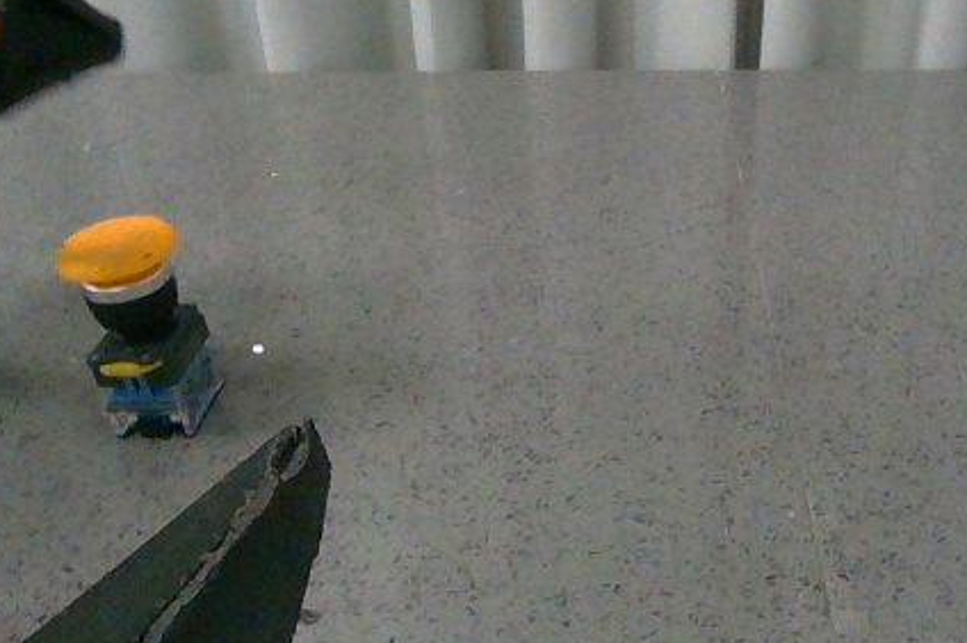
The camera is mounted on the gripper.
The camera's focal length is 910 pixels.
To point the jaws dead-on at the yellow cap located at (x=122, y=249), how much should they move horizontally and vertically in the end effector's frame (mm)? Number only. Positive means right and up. (-163, -80)
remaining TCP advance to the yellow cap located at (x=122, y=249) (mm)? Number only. 179
